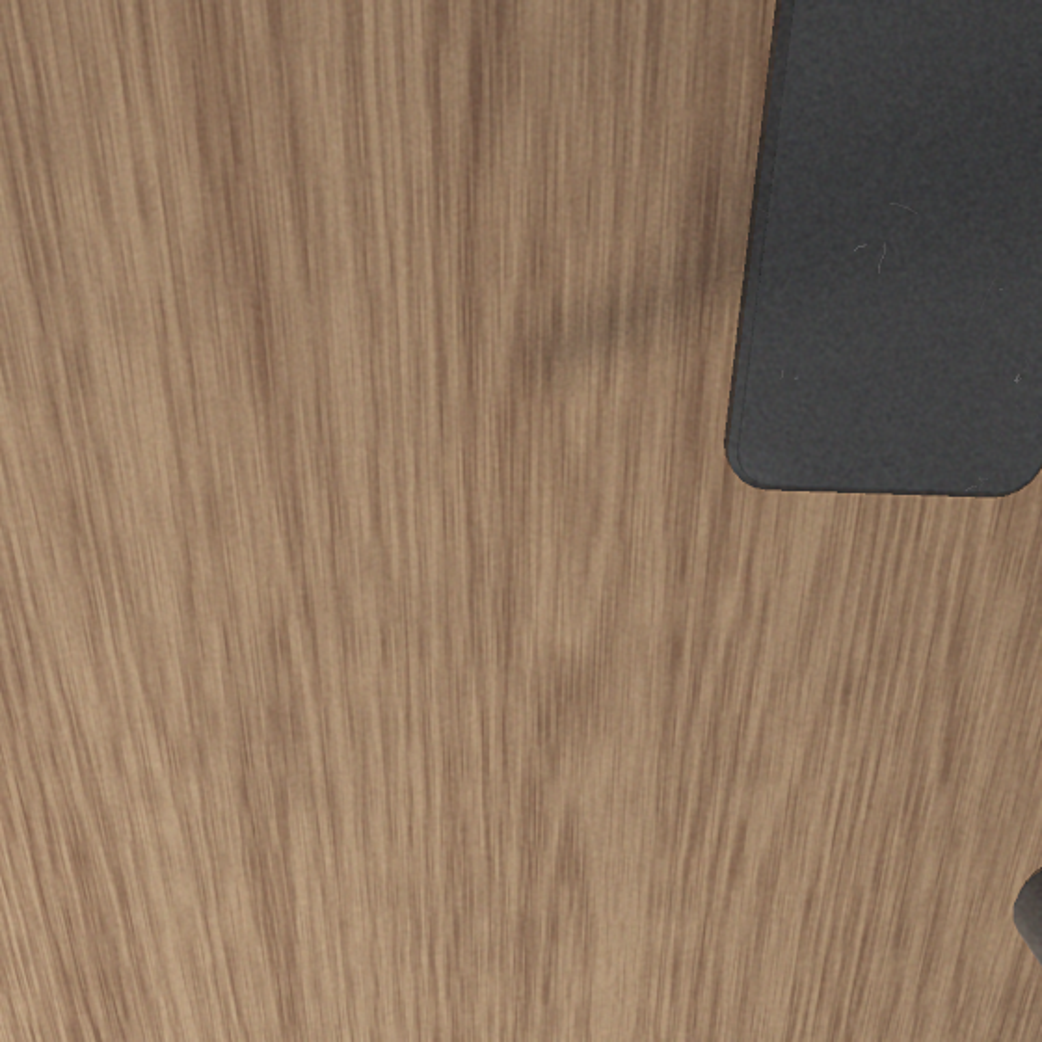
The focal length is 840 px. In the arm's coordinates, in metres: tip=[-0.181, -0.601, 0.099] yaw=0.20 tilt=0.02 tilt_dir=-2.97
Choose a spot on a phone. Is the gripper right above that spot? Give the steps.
Phone: pixel (894, 253)
Spot straight below the gripper: (514, 502)
Error right in the picture ≈ 0.081 m
Error up in the picture ≈ 0.056 m
Picture right, in the arm's axes = (cos(yaw), sin(yaw)) = (cos(0.20), sin(0.20)) = (0.980, 0.199)
Picture up, in the arm's axes = (-sin(yaw), cos(yaw)) = (-0.199, 0.980)
Move = error right × picture right + error up × picture up = 0.081 × (0.980, 0.199) + 0.056 × (-0.199, 0.980) = (0.068, 0.071) m
Goal = tip + move = (-0.181, -0.601) + (0.068, 0.071) = (-0.113, -0.530) m
Distance to move = √(0.068² + 0.071²) = 0.098 m
Lined up (within 0.02 m)? 0.098 ≥ 0.02, so no
